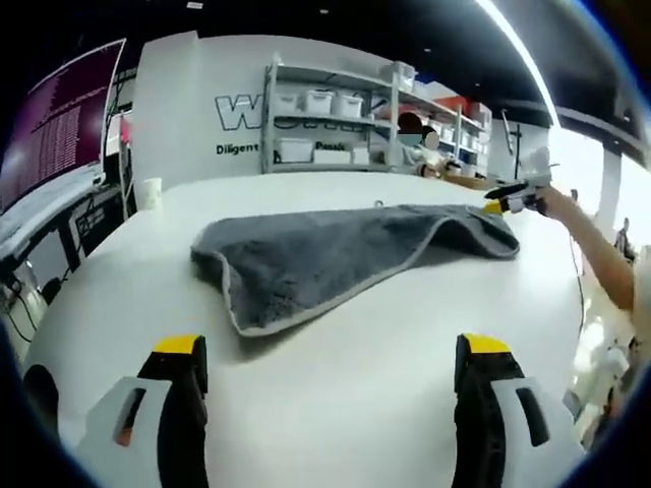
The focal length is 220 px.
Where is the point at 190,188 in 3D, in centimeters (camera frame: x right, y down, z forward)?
(-57.3, -22.6, 73.7)

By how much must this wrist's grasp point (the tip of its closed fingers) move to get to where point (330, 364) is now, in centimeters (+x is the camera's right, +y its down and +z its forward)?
(0.3, 3.2, 0.6)

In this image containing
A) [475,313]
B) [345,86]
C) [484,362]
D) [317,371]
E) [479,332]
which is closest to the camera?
[484,362]

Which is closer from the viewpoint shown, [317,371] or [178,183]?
[317,371]

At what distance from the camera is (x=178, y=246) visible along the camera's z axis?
0.274 metres

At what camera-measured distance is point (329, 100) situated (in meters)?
1.896

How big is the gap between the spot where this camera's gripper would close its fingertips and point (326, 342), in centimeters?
3.4

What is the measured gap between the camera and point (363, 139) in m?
2.937

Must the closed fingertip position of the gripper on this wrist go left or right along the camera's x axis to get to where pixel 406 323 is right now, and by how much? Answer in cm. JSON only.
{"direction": "right", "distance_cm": 6.8}

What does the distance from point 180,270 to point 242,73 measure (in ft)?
9.250

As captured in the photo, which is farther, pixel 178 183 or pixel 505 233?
pixel 178 183

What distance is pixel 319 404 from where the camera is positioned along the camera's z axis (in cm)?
10.2

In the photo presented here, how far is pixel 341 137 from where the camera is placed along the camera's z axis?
2.787 metres

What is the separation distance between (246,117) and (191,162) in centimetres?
85.6

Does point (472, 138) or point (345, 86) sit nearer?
point (345, 86)

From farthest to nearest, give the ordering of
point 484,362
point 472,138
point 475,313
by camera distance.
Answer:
point 472,138 → point 475,313 → point 484,362

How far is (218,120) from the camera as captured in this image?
2.022 m

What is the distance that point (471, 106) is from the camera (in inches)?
138.27

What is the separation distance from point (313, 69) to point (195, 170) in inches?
70.08

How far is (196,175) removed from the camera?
2.163 meters

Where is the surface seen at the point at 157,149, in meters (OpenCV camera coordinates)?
(-2.020, -1.095, 1.742)

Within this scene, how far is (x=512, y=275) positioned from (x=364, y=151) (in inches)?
106.44

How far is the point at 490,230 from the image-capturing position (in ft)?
1.117

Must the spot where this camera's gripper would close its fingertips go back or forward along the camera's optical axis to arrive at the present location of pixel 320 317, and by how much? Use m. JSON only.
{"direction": "forward", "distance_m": 0.050}

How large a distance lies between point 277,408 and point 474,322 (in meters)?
0.179

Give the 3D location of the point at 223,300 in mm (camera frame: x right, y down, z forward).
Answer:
(-101, 54, 182)

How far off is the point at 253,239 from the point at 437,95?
4.784m
